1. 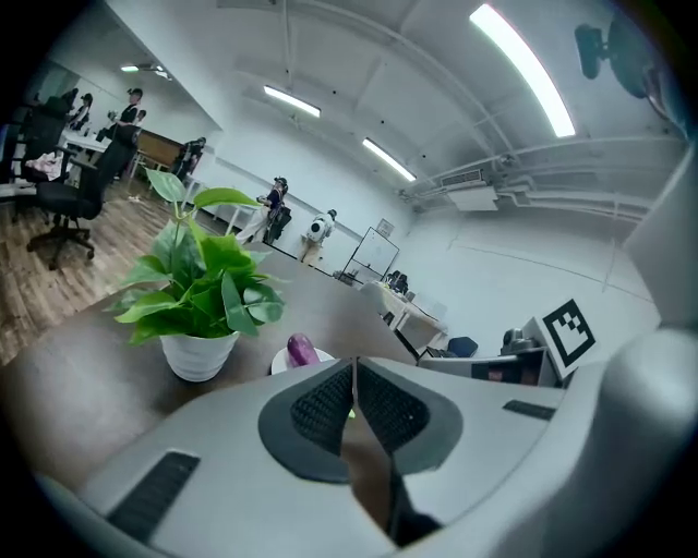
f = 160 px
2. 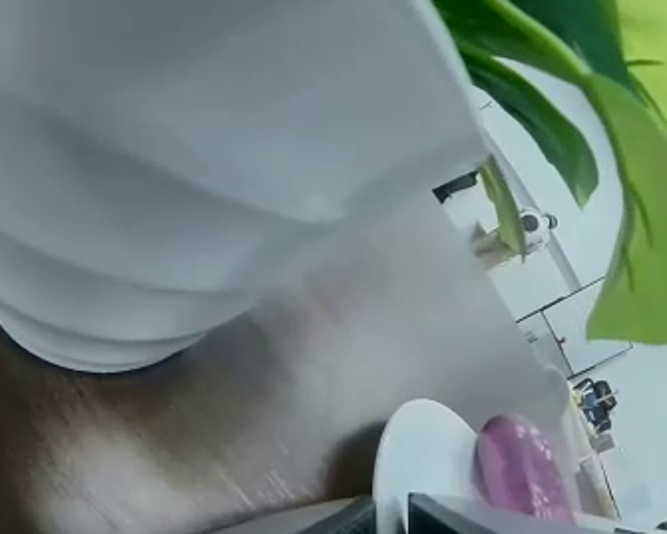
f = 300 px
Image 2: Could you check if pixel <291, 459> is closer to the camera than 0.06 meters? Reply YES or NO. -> NO.
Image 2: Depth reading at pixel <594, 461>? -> 1.08 meters.
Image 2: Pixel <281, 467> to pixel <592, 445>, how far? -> 2.28 meters.
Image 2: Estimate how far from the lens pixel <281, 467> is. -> 0.09 meters.
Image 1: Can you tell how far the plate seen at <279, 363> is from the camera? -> 0.26 meters.
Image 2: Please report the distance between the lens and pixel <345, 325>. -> 0.17 meters.
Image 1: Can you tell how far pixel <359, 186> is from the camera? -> 4.03 meters.
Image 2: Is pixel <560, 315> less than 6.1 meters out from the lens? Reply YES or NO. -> YES.
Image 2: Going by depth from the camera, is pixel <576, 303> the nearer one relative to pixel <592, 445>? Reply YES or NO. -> NO.
